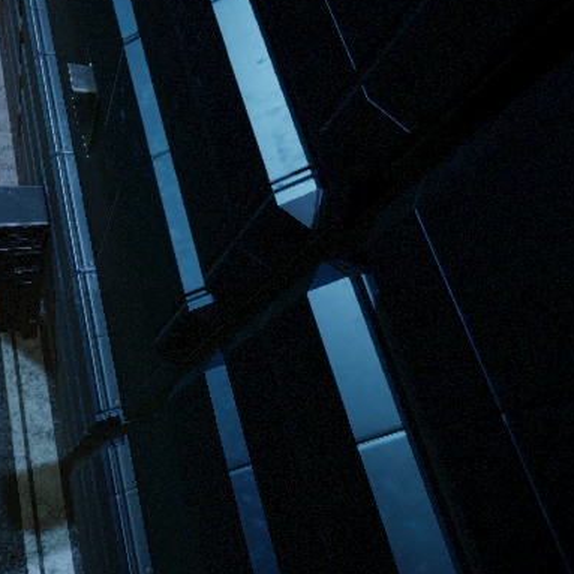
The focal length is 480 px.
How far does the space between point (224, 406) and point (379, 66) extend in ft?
4.87

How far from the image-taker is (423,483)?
1.16 m

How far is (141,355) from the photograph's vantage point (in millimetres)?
3818

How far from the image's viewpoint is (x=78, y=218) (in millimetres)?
5333

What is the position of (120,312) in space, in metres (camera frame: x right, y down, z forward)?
(-1.47, 0.21, 4.28)

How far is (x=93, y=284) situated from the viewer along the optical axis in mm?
5137

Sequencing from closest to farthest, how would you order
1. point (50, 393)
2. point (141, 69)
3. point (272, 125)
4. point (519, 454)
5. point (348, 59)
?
point (519, 454)
point (348, 59)
point (272, 125)
point (141, 69)
point (50, 393)

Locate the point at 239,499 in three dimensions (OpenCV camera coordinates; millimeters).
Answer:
(-189, 831, 1936)

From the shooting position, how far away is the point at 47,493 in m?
9.29

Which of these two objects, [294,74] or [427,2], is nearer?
[427,2]

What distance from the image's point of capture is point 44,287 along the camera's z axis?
7838 millimetres

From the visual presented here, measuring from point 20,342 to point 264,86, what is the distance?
1025cm

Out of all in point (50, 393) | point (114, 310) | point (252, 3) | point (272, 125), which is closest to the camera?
point (272, 125)

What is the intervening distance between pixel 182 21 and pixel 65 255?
163 inches

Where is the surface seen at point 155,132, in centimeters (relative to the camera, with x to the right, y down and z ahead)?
(-66, -78, 238)

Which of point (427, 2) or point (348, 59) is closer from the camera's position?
point (427, 2)

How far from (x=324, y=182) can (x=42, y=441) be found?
10054 mm

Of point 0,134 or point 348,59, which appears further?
point 0,134

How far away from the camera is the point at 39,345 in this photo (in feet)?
33.4

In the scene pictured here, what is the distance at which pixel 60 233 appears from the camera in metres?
5.49

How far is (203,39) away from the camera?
1.70m

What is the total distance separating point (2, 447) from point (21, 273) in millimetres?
4069

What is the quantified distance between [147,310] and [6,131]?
11.4m
